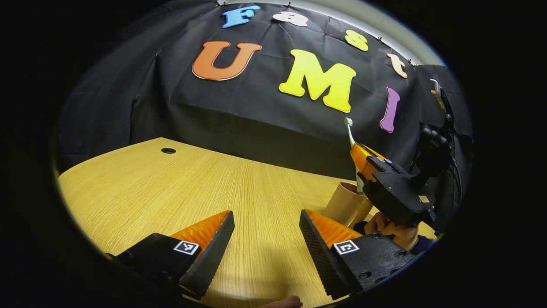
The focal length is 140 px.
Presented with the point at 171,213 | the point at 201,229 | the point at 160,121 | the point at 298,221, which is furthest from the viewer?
the point at 160,121

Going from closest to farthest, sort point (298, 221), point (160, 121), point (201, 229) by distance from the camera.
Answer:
point (201, 229), point (298, 221), point (160, 121)

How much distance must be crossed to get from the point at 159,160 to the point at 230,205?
25.4 centimetres

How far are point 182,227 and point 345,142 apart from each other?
675mm

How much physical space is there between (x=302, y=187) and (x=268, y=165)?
19.8 centimetres

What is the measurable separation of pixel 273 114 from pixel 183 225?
1.679ft

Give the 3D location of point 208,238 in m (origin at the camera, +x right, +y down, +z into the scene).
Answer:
(-0.050, 0.074, 0.083)

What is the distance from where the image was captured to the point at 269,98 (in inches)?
21.02

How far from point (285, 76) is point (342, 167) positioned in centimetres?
55.7

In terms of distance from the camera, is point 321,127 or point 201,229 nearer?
point 201,229

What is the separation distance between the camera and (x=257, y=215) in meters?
0.234

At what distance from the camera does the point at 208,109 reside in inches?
19.71

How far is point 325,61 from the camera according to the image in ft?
1.672

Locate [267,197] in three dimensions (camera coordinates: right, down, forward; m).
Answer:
(-0.013, 0.115, 0.317)

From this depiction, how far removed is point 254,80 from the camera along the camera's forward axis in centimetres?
51.3

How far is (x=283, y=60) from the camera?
1.665 ft

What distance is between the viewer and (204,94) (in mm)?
484

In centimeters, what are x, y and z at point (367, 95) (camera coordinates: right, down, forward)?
(48.4, -34.2, 55.0)

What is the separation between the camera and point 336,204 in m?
0.230

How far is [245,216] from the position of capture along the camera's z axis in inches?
8.65

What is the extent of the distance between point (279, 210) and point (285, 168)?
0.344 m

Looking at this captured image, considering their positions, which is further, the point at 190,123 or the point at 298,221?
the point at 190,123

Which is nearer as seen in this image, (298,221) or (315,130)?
(298,221)
